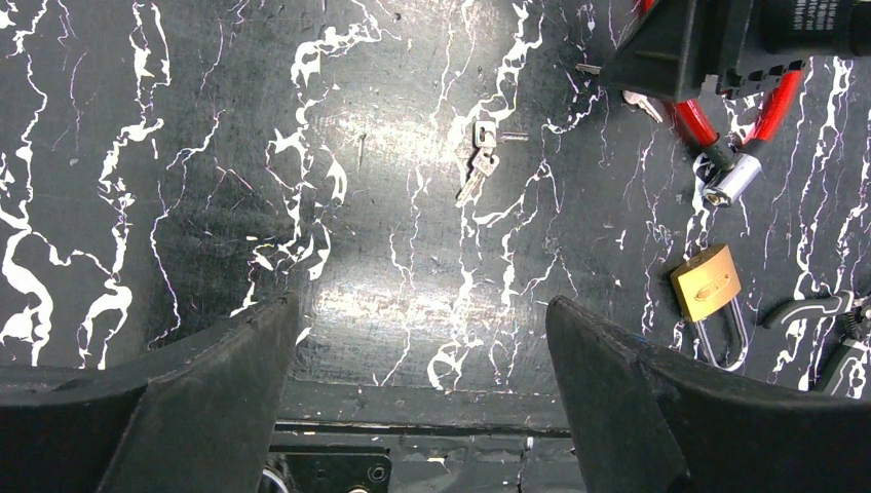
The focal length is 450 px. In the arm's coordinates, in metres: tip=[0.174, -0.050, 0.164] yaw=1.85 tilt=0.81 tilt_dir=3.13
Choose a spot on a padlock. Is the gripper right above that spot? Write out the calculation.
Padlock: at (706, 281)
Going straight down, the gripper lands at: (358, 252)
Error right in the picture ≈ 0.282 m
Error up in the picture ≈ -0.032 m
Picture right, in the arm's axes = (cos(yaw), sin(yaw)) = (cos(1.85), sin(1.85)) = (-0.276, 0.961)
Picture up, in the arm's axes = (-sin(yaw), cos(yaw)) = (-0.961, -0.276)
Move = error right · picture right + error up · picture up = 0.282 · (-0.276, 0.961) + (-0.032) · (-0.961, -0.276) = (-0.047, 0.280) m
New position = tip + move = (0.174, -0.050) + (-0.047, 0.280) = (0.127, 0.230) m
Length of the move = √((-0.047)² + 0.280²) = 0.284 m
Lined up (within 0.02 m)? 0.284 ≥ 0.02, so no
